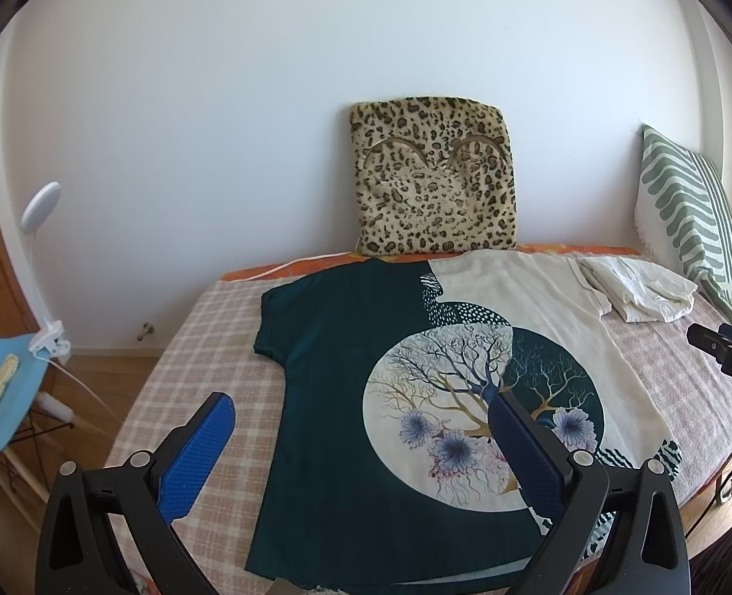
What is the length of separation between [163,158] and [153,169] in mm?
51

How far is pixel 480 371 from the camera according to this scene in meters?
0.338

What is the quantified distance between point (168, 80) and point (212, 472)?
0.883 meters

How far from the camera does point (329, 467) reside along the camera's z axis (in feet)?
0.837

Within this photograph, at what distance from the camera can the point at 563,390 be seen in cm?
28.9

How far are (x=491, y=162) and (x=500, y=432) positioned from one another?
0.639 m

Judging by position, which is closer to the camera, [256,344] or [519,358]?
[519,358]

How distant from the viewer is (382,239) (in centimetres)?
64.4

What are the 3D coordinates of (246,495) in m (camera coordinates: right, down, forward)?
(-0.115, 0.190, 0.229)

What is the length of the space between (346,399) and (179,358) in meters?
0.298

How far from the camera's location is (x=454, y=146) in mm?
581

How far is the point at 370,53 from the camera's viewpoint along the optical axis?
515 millimetres

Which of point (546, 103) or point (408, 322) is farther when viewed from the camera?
point (546, 103)

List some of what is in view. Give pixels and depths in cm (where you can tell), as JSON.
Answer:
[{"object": "blue chair", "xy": [4, 398]}, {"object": "T-shirt", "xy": [347, 373], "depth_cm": 36.3}, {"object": "leopard-print cushion", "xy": [431, 176], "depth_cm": 60.9}, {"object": "clip lamp", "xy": [41, 208]}, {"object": "checked bed cover", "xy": [210, 353], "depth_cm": 42.5}]

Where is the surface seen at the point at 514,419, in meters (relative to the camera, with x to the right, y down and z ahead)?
(0.047, 0.039, 0.082)

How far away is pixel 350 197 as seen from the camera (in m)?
0.684

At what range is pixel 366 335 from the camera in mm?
420

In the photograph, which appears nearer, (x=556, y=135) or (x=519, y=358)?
(x=519, y=358)
